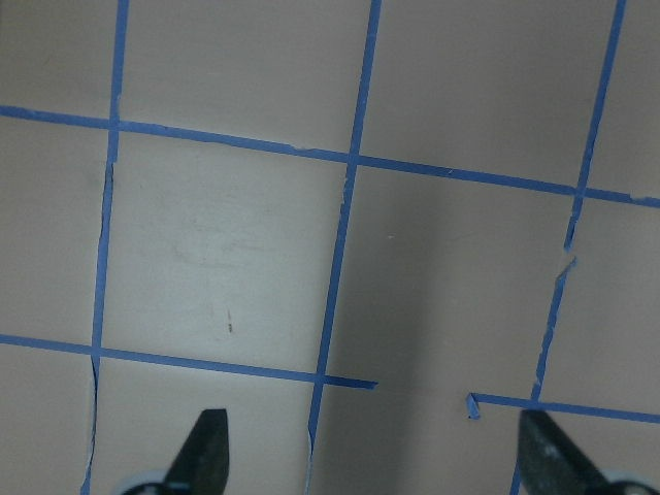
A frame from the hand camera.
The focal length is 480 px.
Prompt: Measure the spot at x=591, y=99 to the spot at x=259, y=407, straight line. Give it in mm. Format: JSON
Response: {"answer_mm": 466}

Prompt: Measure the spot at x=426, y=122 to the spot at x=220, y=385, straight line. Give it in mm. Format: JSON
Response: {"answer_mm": 348}

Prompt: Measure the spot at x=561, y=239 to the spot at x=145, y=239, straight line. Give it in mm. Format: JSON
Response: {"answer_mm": 428}

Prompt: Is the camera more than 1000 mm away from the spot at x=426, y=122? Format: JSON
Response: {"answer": false}

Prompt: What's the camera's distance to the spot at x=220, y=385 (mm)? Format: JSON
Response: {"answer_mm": 518}

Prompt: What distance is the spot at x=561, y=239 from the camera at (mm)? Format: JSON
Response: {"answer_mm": 505}

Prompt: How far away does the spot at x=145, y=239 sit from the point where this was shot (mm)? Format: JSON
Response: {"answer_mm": 487}

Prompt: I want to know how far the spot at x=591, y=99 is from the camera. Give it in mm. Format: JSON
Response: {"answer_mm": 474}

